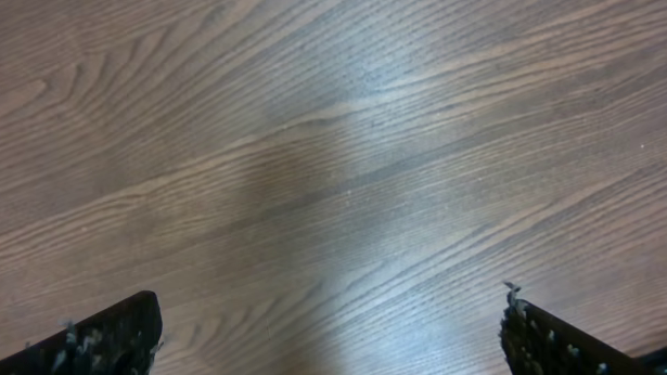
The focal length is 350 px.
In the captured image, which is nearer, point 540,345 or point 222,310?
point 540,345

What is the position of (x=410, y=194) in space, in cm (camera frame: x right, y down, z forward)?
(7.6, 0.7, 34.9)

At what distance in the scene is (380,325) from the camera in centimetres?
37.7

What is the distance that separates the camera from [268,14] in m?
0.32

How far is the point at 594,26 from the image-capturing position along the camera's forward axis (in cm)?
31.7

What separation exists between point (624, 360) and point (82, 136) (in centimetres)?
41.5

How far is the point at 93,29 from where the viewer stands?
32.4 cm

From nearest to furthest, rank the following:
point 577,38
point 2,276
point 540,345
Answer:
point 540,345 → point 577,38 → point 2,276

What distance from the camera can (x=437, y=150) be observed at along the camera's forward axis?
1.117 feet

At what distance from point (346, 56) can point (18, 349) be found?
18.48 inches

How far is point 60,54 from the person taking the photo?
32.9 cm

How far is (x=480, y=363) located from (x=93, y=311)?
1.396 feet

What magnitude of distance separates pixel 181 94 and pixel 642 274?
50.2cm

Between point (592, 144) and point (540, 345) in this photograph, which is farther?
point (592, 144)

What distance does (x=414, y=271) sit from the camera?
0.36 metres

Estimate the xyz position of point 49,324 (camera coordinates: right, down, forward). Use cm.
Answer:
(-30.8, 14.9, 38.0)

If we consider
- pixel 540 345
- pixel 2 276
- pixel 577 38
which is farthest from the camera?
pixel 2 276

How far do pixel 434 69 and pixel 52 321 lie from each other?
1.558ft

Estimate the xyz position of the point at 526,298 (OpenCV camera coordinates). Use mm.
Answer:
(205, 118, 369)

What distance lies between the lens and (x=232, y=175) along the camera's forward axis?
0.35 m

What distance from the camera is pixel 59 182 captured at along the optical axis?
35.1 cm

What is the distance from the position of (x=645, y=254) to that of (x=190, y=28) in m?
0.51
